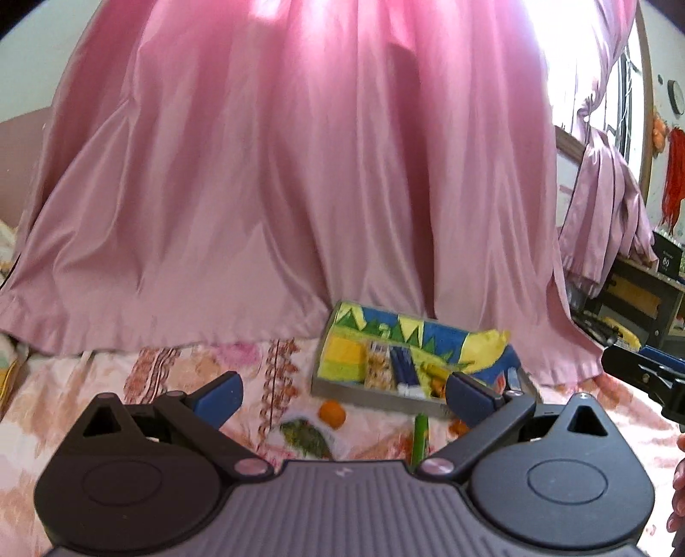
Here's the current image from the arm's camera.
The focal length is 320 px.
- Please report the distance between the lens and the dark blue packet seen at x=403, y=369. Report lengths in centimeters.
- 49.0cm
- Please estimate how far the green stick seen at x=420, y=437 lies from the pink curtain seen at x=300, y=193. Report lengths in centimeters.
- 41.3cm
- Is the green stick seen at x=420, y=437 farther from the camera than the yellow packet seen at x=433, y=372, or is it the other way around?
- the yellow packet
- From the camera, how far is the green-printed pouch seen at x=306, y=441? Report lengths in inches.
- 12.3in
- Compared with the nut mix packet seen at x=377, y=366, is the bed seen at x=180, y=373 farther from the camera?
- no
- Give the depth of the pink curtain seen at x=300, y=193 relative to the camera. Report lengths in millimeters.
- 513mm
